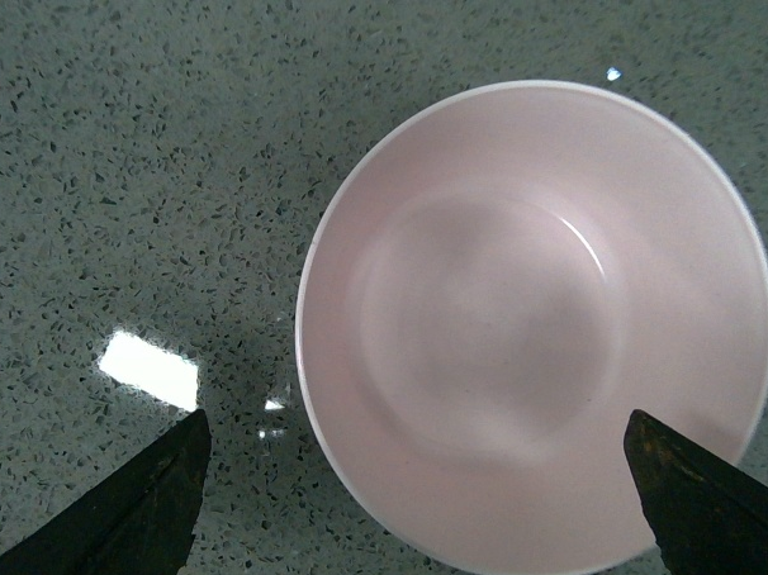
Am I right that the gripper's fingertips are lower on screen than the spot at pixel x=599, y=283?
Yes.
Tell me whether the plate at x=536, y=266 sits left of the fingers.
No.
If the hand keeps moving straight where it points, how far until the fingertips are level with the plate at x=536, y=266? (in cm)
Ignoring sideways offset, the plate at x=536, y=266 is ahead of the fingertips along the gripper's pointing direction by 7.3 cm.
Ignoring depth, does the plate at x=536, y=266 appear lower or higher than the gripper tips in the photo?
The plate at x=536, y=266 is higher in the photo.
